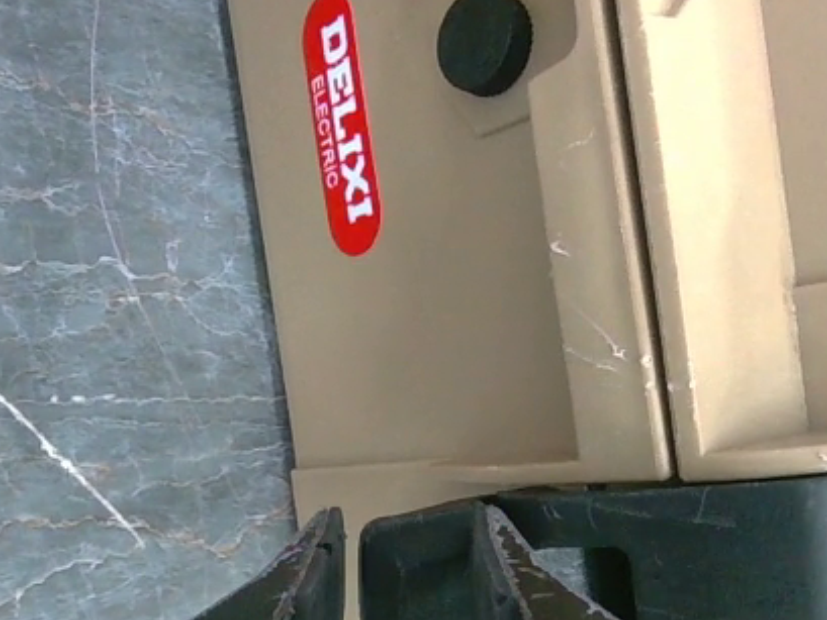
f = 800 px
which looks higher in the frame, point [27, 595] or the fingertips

The fingertips

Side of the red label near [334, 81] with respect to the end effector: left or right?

Left

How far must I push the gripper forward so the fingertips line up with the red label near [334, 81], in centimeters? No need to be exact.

About 15 cm

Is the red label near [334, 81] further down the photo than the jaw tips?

No

